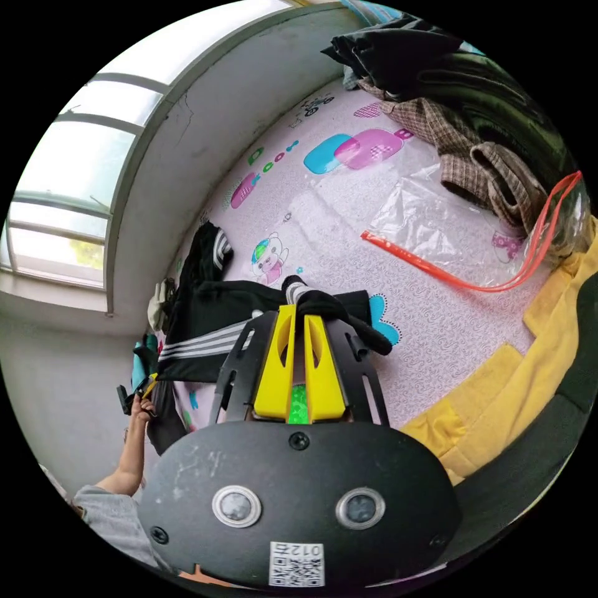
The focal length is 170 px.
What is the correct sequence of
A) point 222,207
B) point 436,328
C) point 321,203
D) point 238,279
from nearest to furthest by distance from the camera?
point 436,328 → point 321,203 → point 238,279 → point 222,207

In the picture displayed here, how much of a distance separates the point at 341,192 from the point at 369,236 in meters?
0.116

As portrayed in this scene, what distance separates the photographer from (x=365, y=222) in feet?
0.812

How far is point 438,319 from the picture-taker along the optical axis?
0.174m

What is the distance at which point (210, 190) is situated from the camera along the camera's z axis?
68.7 centimetres

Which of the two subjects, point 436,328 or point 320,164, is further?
point 320,164

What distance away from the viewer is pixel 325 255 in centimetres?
28.4

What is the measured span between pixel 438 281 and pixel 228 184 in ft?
2.671

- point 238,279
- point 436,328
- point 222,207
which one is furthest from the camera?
point 222,207

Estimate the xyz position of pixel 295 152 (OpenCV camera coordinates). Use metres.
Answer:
(-0.012, -0.427, 0.384)

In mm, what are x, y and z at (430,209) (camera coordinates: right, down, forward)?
(186, -134, 185)

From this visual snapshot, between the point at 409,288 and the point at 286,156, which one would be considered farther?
the point at 286,156

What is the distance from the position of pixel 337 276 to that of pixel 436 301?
0.146 metres

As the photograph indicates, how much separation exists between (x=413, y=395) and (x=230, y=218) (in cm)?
66.1

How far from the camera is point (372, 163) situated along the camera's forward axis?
24.6cm

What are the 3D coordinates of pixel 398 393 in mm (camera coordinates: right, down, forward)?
(130, 117, 188)

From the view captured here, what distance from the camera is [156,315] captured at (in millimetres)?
723

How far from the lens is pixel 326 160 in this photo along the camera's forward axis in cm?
31.4

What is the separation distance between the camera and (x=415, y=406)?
0.563 ft

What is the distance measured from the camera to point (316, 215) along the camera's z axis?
30.7 centimetres

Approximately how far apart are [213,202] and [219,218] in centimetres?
18.4

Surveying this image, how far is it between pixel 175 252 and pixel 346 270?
1107mm
